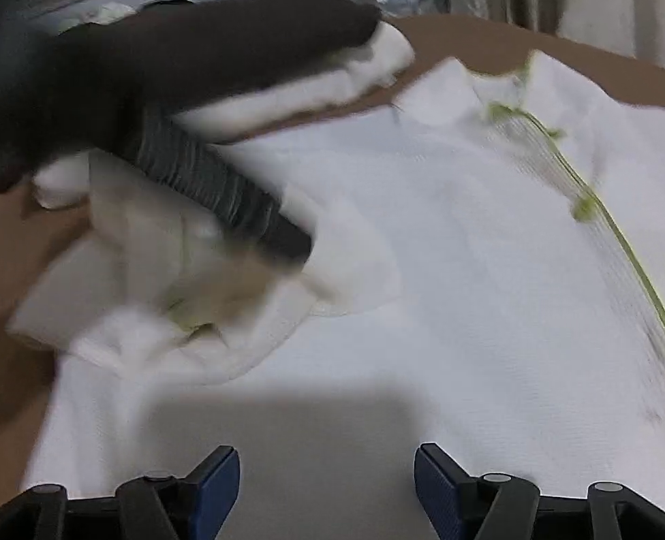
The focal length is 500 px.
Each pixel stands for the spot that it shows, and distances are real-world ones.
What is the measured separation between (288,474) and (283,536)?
0.077ft

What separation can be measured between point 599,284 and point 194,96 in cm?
31.9

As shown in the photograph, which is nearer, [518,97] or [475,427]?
[475,427]

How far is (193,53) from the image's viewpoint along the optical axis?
0.38m

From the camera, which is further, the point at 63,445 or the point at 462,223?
the point at 462,223

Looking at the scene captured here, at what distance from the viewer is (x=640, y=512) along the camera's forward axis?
7.2 cm

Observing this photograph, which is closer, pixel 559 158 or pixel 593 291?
pixel 593 291

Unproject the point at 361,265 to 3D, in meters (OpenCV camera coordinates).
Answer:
(0.013, -0.002, 0.236)

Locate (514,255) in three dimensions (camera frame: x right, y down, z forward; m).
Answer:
(0.089, -0.009, 0.242)

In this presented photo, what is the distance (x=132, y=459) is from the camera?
18.4cm

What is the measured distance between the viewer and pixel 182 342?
0.22 meters

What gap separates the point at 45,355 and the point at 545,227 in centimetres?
27.5

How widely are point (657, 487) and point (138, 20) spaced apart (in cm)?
48.9

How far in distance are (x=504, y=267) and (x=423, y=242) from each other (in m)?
0.04

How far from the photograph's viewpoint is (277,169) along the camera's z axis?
0.34m

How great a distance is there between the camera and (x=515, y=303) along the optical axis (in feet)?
0.72

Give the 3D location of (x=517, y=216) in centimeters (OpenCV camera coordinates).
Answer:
(9.8, -3.0, 26.3)

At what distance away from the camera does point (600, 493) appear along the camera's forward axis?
8.2 centimetres

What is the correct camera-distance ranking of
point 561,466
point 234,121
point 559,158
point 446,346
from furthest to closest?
point 234,121
point 559,158
point 446,346
point 561,466

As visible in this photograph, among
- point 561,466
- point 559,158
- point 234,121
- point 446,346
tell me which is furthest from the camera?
point 234,121

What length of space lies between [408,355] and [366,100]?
0.974 feet

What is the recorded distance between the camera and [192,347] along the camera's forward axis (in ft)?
0.72

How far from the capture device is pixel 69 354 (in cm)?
23.5
